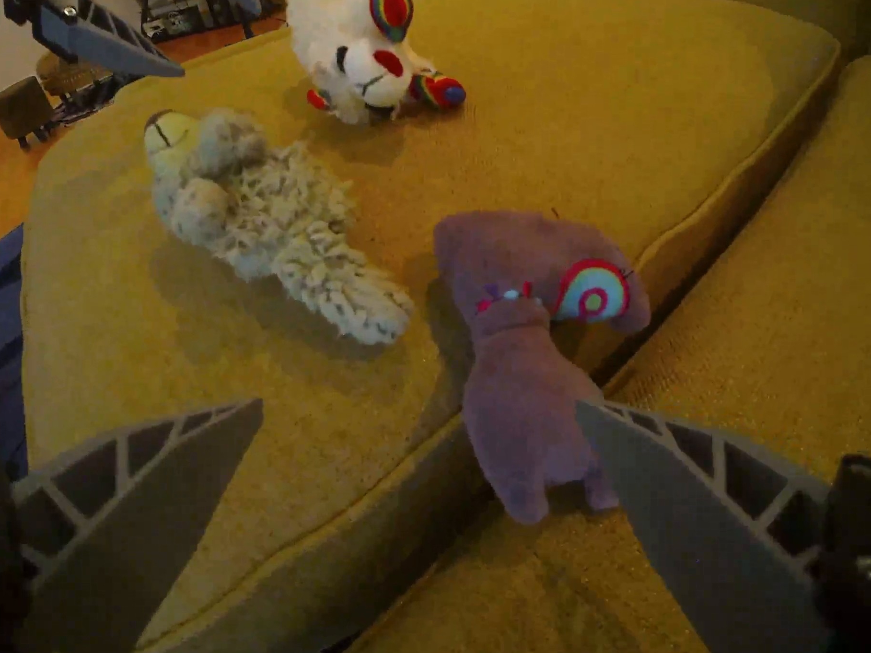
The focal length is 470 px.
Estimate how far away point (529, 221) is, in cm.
18.1
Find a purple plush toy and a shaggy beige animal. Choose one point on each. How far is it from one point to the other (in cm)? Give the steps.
Purple plush toy: at (519, 271), depth ≈ 16.8 cm
Shaggy beige animal: at (263, 205), depth ≈ 17.4 cm
Offset in the image plane ≈ 9.8 cm
Depth offset = 17.4 - 16.8 = 0.6 cm
Distance = √(offset in the image plane² + depth offset²) = √(9.8² + 0.6²) = 9.8 cm
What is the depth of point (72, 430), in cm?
17.1
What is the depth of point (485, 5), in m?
0.458
